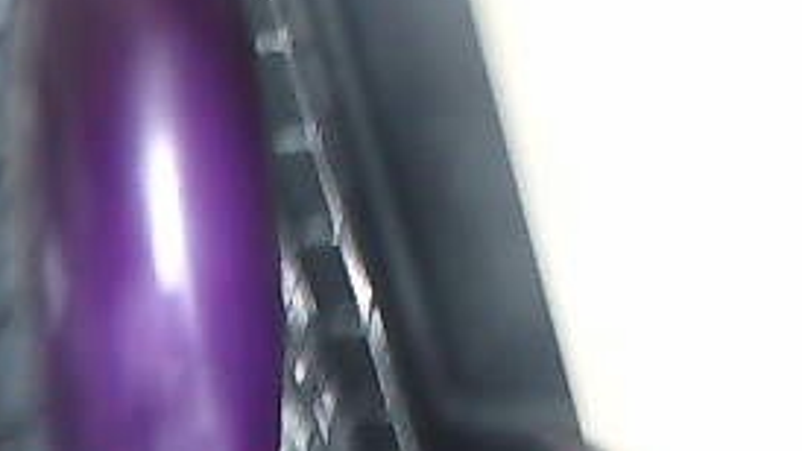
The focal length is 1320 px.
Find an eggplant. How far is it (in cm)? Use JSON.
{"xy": [144, 338], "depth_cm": 21.7}
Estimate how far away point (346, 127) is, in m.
0.37
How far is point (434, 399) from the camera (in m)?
0.40
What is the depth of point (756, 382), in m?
0.17
